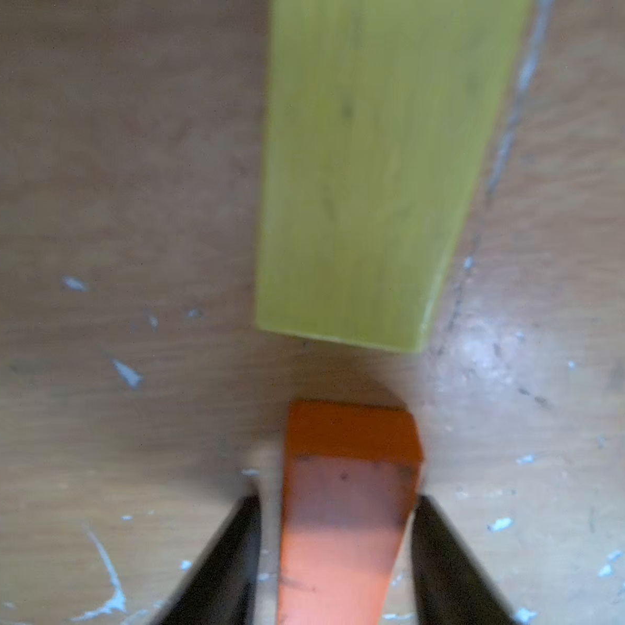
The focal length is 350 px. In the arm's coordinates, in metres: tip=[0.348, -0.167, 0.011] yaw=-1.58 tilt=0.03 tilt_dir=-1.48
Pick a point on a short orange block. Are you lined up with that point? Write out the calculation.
Short orange block: at (350, 488)
Going straight down, the gripper lands at: (329, 514)
Offset right in the picture ~ 0.004 m
Offset up in the picture ~ 0.025 m
Picture right, in the arm's axes = (cos(yaw), sin(yaw)) = (cos(-1.58), sin(-1.58)) = (-0.009, -1.000)
Picture up, in the arm's axes = (-sin(yaw), cos(yaw)) = (1.000, -0.009)
Move = offset right * picture right + offset up * picture up = 0.004 * (-0.009, -1.000) + 0.025 * (1.000, -0.009) = (0.025, -0.004) m
New position = tip + move = (0.348, -0.167) + (0.025, -0.004) = (0.373, -0.171) m
Distance to move = sqrt(0.025**2 + (-0.004)**2) = 0.025 m
Lined up (within 0.02 m)? 0.025 >= 0.02, so no
